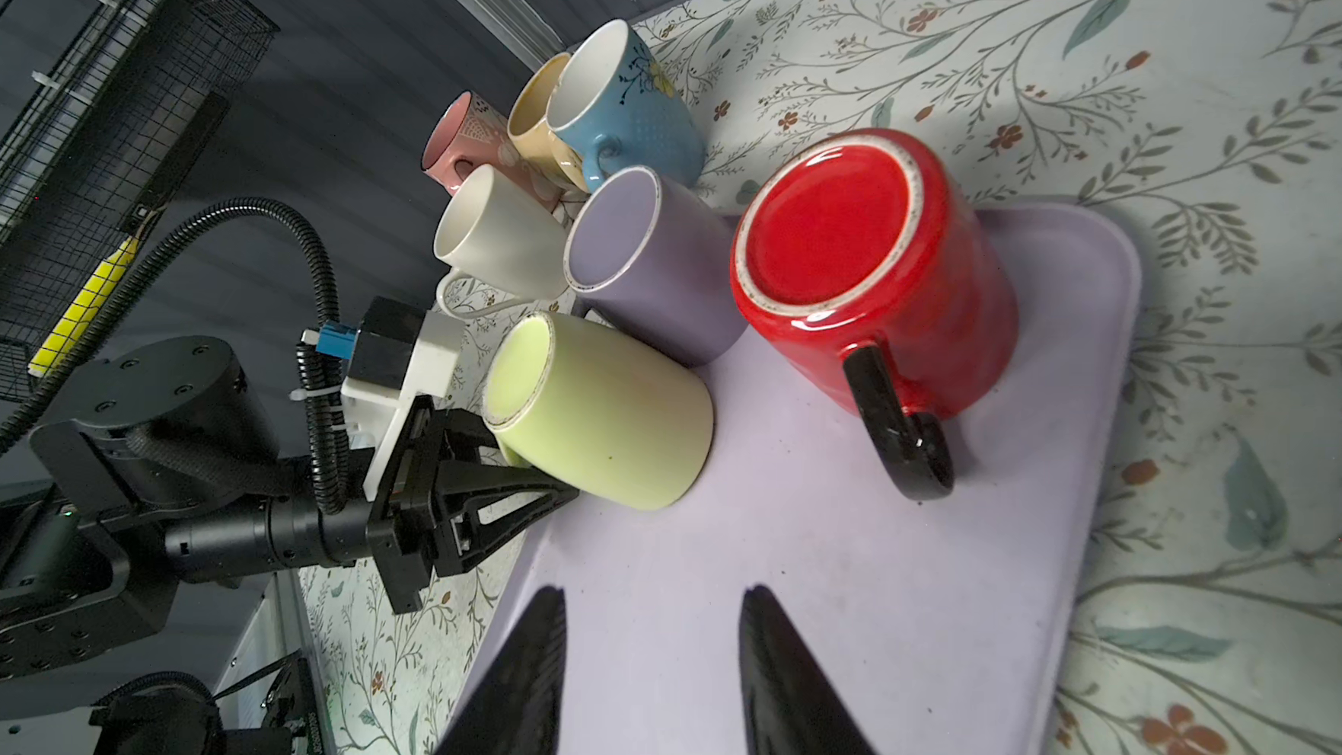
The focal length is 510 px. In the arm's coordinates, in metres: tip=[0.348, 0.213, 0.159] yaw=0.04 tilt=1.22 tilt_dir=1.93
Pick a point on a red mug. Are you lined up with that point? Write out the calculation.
Red mug: pixel (870, 282)
Spot straight below the gripper: (903, 664)
Error right in the image ~ 0.044 m (as if seen from straight overhead; perspective puts the point's pixel left of the landing spot)
Error up in the image ~ 0.087 m
Image right, in the arm's axes = (cos(yaw), sin(yaw)) = (cos(0.04), sin(0.04)) = (0.999, 0.040)
Image up, in the arm's axes = (-sin(yaw), cos(yaw)) = (-0.040, 0.999)
Move = error right * image right + error up * image up = 0.044 * (0.999, 0.040) + 0.087 * (-0.040, 0.999) = (0.040, 0.089) m
Target = tip + move = (0.348, 0.213) + (0.040, 0.089) = (0.388, 0.302) m
Length of the move = sqrt(0.040**2 + 0.089**2) = 0.098 m
Lined up (within 0.02 m)? 0.098 >= 0.02, so no
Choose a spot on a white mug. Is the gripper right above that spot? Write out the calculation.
White mug: pixel (499, 241)
Spot straight below the gripper: (903, 664)
Error right in the image ~ -0.203 m
Error up in the image ~ 0.267 m
Image right, in the arm's axes = (cos(yaw), sin(yaw)) = (cos(0.04), sin(0.04)) = (0.999, 0.040)
Image up, in the arm's axes = (-sin(yaw), cos(yaw)) = (-0.040, 0.999)
Move = error right * image right + error up * image up = -0.203 * (0.999, 0.040) + 0.267 * (-0.040, 0.999) = (-0.213, 0.259) m
Target = tip + move = (0.348, 0.213) + (-0.213, 0.259) = (0.135, 0.472) m
Length of the move = sqrt((-0.213)**2 + 0.259**2) = 0.335 m
Lined up (within 0.02 m)? 0.335 >= 0.02, so no
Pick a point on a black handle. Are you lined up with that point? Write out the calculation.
Black handle: pixel (910, 443)
Spot straight below the gripper: (903, 664)
Error right in the image ~ 0.034 m
Error up in the image ~ 0.053 m
Image right, in the arm's axes = (cos(yaw), sin(yaw)) = (cos(0.04), sin(0.04)) = (0.999, 0.040)
Image up, in the arm's axes = (-sin(yaw), cos(yaw)) = (-0.040, 0.999)
Move = error right * image right + error up * image up = 0.034 * (0.999, 0.040) + 0.053 * (-0.040, 0.999) = (0.032, 0.054) m
Target = tip + move = (0.348, 0.213) + (0.032, 0.054) = (0.380, 0.267) m
Length of the move = sqrt(0.032**2 + 0.054**2) = 0.063 m
Lined up (within 0.02 m)? 0.063 >= 0.02, so no
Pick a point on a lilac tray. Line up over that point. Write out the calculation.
Lilac tray: pixel (926, 596)
Spot straight below the gripper: (903, 664)
Error right in the image ~ 0.014 m
Error up in the image ~ 0.019 m
Image right, in the arm's axes = (cos(yaw), sin(yaw)) = (cos(0.04), sin(0.04)) = (0.999, 0.040)
Image up, in the arm's axes = (-sin(yaw), cos(yaw)) = (-0.040, 0.999)
Move = error right * image right + error up * image up = 0.014 * (0.999, 0.040) + 0.019 * (-0.040, 0.999) = (0.013, 0.020) m
Target = tip + move = (0.348, 0.213) + (0.013, 0.020) = (0.361, 0.233) m
Length of the move = sqrt(0.013**2 + 0.020**2) = 0.024 m
Lined up already (within 0.02 m)? 0.024 >= 0.02, so no
